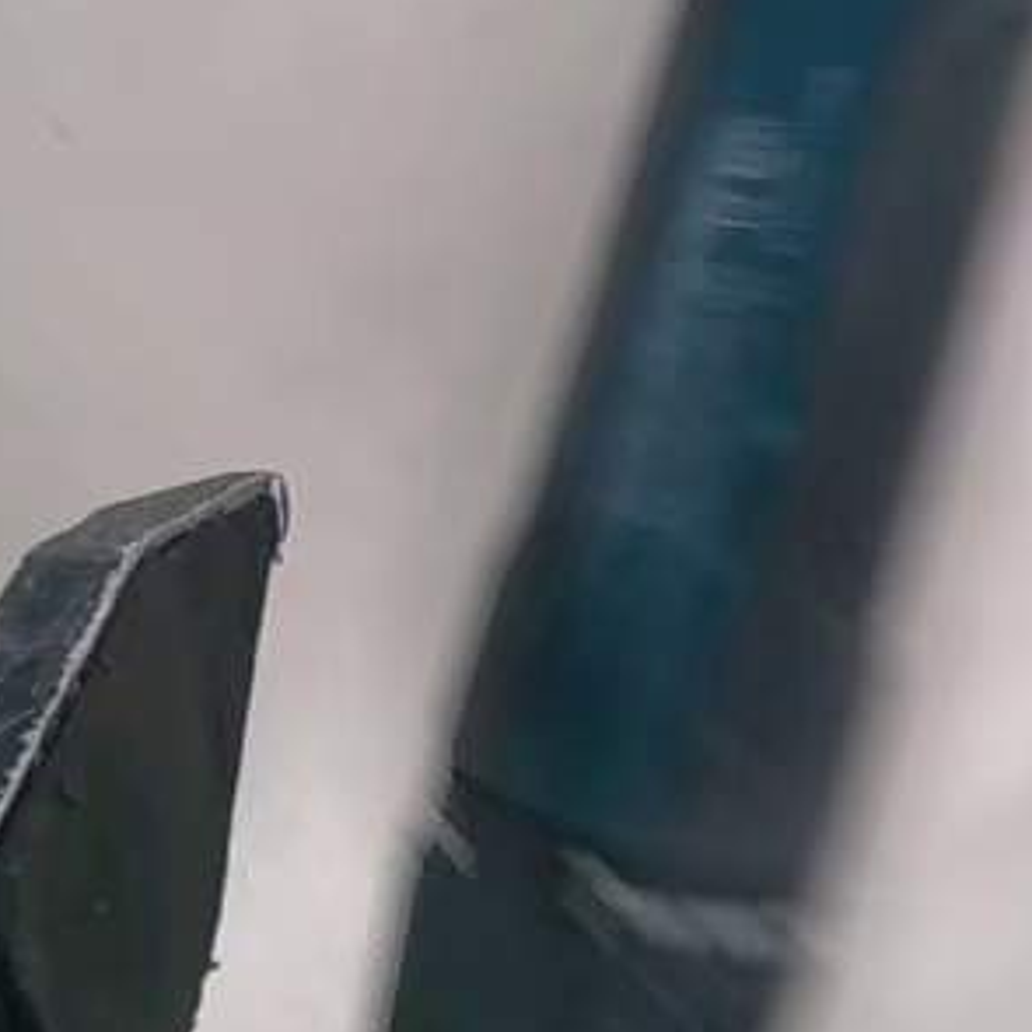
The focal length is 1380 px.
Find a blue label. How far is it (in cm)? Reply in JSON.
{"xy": [704, 407], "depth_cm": 11.1}
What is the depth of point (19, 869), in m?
0.06
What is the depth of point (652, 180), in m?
0.12
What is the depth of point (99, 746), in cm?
6.9
